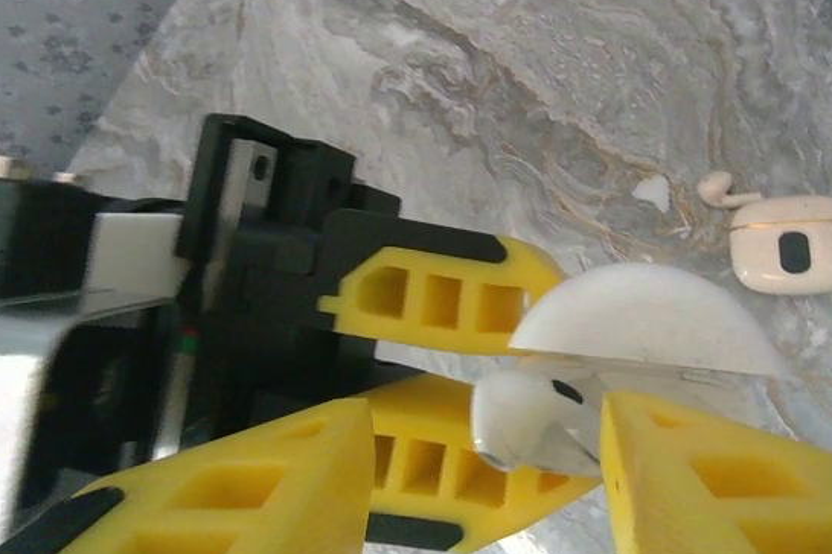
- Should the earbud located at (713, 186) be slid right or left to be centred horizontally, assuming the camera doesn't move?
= left
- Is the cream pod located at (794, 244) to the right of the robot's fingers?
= yes
